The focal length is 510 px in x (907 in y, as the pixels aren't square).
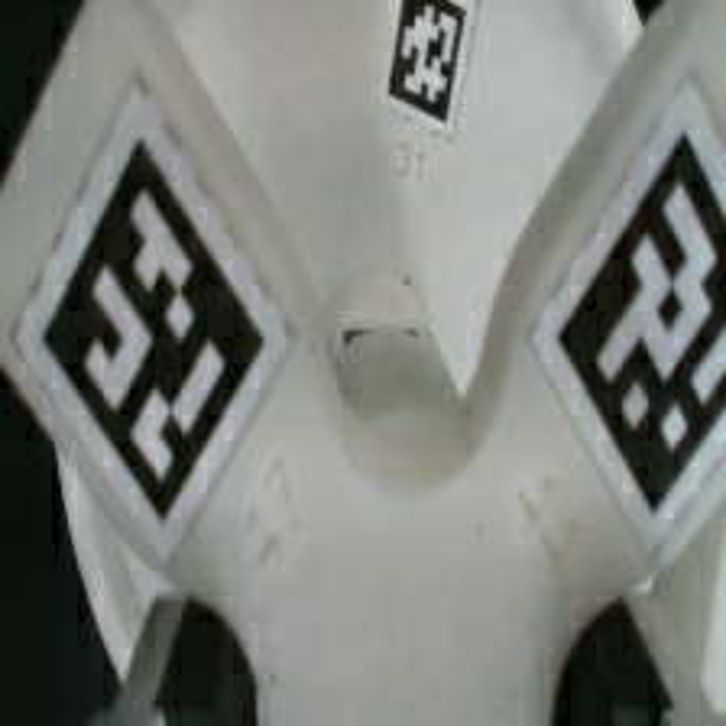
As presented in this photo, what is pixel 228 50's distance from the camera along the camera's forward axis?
0.538 ft

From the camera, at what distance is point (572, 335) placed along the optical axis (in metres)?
0.062

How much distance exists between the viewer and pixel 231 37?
6.44 inches

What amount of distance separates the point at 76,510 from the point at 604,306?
0.558ft

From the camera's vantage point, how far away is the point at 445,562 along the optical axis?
0.069 m

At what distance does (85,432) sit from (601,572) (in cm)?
6.7

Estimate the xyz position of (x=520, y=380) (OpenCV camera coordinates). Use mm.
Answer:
(19, 2, 64)

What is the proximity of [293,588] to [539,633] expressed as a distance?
3.4 cm

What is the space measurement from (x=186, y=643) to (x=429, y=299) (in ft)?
0.403

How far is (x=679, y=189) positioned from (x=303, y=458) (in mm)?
48

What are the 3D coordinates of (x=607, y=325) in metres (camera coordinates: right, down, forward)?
(0.029, -0.002, 0.062)

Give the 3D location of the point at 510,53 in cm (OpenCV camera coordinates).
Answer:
(4.7, -5.6, 16.8)

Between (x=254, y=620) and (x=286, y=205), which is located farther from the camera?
(x=286, y=205)

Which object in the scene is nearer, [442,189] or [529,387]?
[529,387]

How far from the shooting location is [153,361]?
2.40 inches

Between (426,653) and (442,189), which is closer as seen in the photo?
(426,653)

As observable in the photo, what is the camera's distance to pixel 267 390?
0.206 ft

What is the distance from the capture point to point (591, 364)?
63mm

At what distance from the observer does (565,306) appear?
0.061 m

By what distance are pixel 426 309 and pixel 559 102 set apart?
58mm

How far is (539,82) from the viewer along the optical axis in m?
0.170
